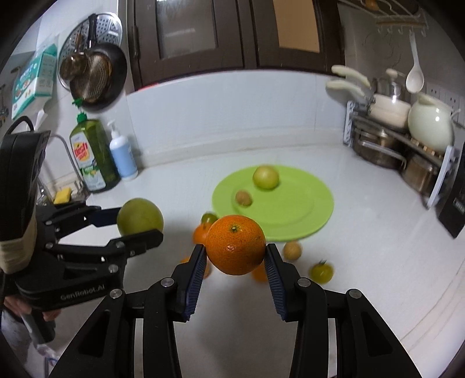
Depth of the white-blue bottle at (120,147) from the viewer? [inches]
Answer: Roughly 15.6 inches.
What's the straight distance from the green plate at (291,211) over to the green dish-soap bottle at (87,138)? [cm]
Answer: Roughly 51.9 centimeters.
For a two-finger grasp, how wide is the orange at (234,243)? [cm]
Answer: Roughly 3.8 centimeters.
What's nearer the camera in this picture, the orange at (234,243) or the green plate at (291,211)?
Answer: The orange.
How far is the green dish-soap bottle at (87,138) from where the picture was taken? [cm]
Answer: Roughly 33.2 centimeters.
